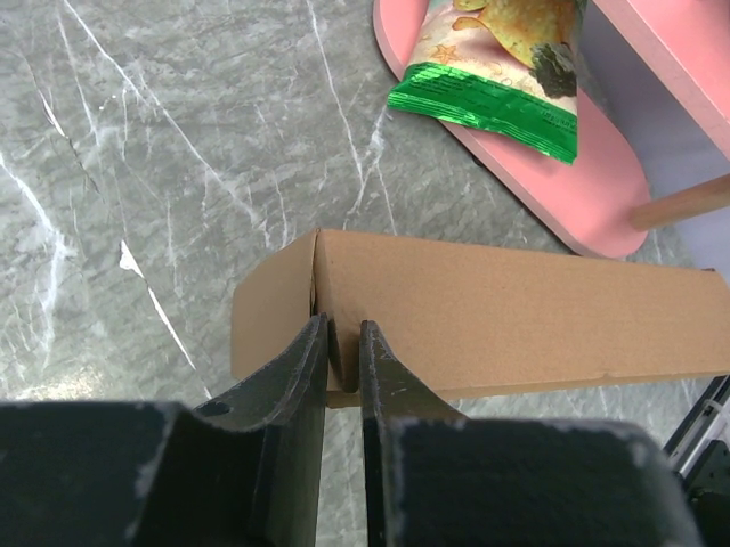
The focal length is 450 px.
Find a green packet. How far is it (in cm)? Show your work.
Position in the image: (493, 67)
Opposite edges: (406, 70), (577, 82)
Size in the image = sqrt((577 - 406)**2 + (82 - 70)**2) = 171 px
True size ~ 15.1 cm
Depth = focal length * true size / size in the image = 450 * 15.1 / 171 = 39.7 cm
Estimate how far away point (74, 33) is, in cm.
31.7
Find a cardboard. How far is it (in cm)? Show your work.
Position in the image: (483, 319)
Opposite edges: (480, 246), (480, 396)
Size in the image = 396 - 246 = 150 px
True size ~ 6.2 cm
Depth = focal length * true size / size in the image = 450 * 6.2 / 150 = 18.6 cm
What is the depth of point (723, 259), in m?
0.601
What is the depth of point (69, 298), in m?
0.282
